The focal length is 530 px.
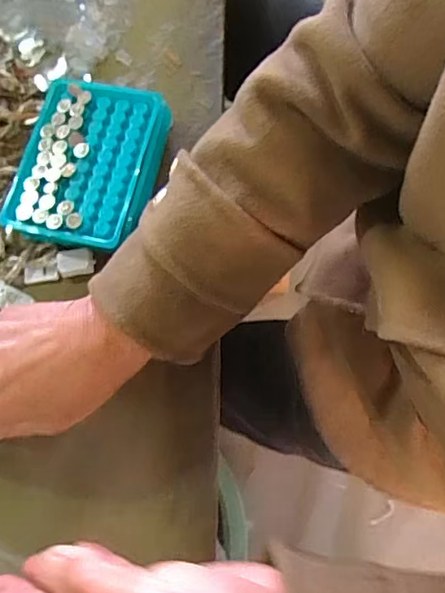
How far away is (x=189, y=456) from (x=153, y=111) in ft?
0.861

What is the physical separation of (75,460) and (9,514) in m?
0.054

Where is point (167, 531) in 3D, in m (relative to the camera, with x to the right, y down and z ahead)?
(-0.036, 0.159, 0.373)

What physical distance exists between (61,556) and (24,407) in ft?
0.303

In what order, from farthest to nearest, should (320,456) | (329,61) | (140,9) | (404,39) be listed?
(320,456)
(140,9)
(329,61)
(404,39)

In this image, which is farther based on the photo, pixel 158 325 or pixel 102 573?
pixel 158 325

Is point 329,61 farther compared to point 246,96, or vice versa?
point 246,96

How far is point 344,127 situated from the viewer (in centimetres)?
27.8

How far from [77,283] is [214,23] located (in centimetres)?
26.4

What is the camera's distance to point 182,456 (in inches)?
15.30

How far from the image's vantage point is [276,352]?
0.829 meters

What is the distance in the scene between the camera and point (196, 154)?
31.8cm

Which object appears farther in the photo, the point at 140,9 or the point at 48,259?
the point at 140,9

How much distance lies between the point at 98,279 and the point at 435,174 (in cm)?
20.0

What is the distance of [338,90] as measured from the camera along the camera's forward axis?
0.266 m

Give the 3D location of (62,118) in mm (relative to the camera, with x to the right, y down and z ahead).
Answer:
(-125, -141, 418)

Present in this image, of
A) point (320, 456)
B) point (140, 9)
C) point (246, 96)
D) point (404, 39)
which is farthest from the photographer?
point (320, 456)

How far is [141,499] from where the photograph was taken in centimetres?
38.2

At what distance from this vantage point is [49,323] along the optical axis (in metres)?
0.324

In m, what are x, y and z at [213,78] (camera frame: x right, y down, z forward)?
(-0.007, -0.191, 0.457)

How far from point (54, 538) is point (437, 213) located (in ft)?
1.056

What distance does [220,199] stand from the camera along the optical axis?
0.292 m

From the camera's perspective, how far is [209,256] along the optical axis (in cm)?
29.7
